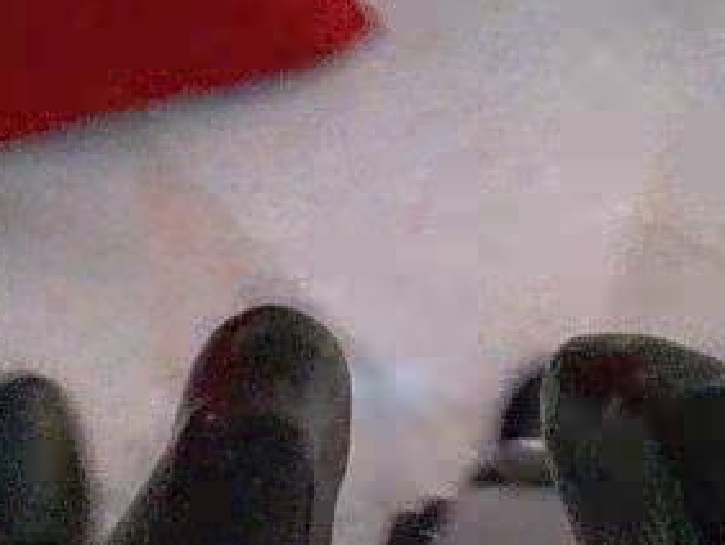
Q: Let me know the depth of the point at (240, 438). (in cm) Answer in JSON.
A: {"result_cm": 7.2}
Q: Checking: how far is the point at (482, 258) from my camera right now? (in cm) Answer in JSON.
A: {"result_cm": 62.1}
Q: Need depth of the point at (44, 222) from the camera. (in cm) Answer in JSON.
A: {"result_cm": 64.6}
